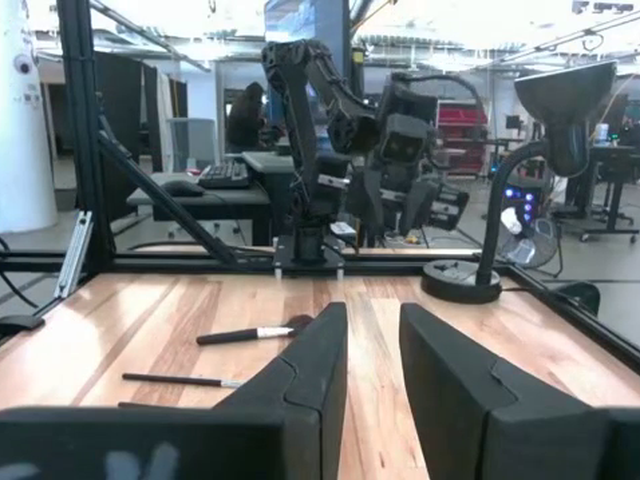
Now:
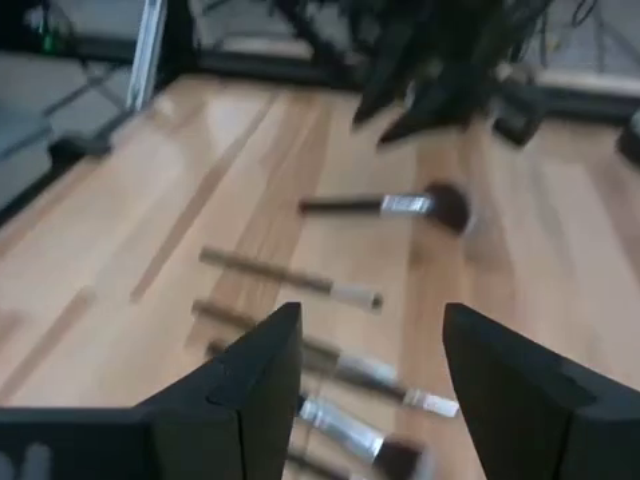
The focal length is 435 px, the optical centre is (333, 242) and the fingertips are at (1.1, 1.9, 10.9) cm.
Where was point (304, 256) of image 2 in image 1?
[201, 369]
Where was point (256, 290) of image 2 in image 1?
[166, 392]
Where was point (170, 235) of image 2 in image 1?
[95, 372]
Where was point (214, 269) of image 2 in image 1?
[133, 384]
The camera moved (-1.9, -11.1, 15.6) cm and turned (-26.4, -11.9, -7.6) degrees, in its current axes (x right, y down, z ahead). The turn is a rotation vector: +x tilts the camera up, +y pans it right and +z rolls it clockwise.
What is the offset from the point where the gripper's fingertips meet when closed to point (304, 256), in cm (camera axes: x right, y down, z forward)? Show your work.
Match in image 1: (201, 369)
Lens distortion: small
Without the rotation = (201, 369) rotated by (26.4, 11.9, 7.6) degrees = (296, 152)
Shift in y = 152 − 256 = -104 px
Pixels from centre = 152 − 242 = -90 px
Depth = (focal length × move down − pixels from centre × move ahead) ÷ shift = (435 × (-11.1) − (-90) × 15.6) ÷ (-104) = (-4828.5 − (-1404)) ÷ (-104) = -3424.5 ÷ (-104) = 32.9 cm
Right of the camera = (x − centre x) × depth ÷ focal length = (304 − 333) × 32.9 ÷ 435 = -2.2 cm
Down from the camera = (y − centre y) × depth ÷ focal length = (256 − 242) × 32.9 ÷ 435 = 1.1 cm
Offset = (right, down, depth) − fingertips = (-2.2, 1.1, 32.9) − (1.1, 1.9, 10.9) = (-3.3, -0.8, 22.0) cm
Between the fingers? no
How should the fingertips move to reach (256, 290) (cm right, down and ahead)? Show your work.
Match in image 1: (166, 392)
Lens distortion: small
Without the rotation = (166, 392) rotated by (26.4, 11.9, 7.6) degrees = (265, 168)
Shift in y = 168 − 290 = -122 px
Pixels from centre = 168 − 242 = -74 px
Depth = (focal length × move down − pixels from centre × move ahead) ÷ shift = (435 × (-11.1) − (-74) × 15.6) ÷ (-122) = (-4828.5 − (-1154.4)) ÷ (-122) = -3674.1 ÷ (-122) = 30.1 cm
Right of the camera = (x − centre x) × depth ÷ focal length = (256 − 333) × 30.1 ÷ 435 = -5.3 cm
Down from the camera = (y − centre y) × depth ÷ focal length = (290 − 242) × 30.1 ÷ 435 = 3.3 cm
Offset = (right, down, depth) − fingertips = (-5.3, 3.3, 30.1) − (1.1, 1.9, 10.9) = (-6.4, 1.4, 19.2) cm
Between the fingers? no
